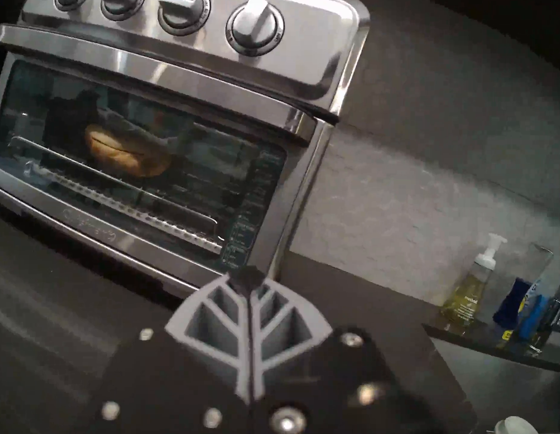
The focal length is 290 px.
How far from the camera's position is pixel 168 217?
283 mm

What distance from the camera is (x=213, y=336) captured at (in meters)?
0.087

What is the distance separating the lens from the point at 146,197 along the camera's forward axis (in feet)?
0.915

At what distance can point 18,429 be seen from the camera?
0.418ft

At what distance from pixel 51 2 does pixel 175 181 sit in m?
0.241

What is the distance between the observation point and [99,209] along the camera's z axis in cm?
27.9

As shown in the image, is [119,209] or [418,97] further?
[418,97]

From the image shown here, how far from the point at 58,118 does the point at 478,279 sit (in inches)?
31.19

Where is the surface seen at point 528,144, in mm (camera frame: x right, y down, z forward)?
(549, -151, 584)

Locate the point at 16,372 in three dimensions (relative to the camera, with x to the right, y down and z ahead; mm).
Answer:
(-181, 114, 161)

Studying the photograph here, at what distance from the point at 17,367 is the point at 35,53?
0.296 m

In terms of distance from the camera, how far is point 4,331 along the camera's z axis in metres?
0.184

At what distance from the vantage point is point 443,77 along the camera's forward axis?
575 millimetres

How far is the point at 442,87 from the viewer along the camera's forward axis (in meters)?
0.579

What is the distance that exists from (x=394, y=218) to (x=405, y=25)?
0.408 metres

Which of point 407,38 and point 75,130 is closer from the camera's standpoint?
point 75,130

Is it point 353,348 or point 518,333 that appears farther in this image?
point 518,333
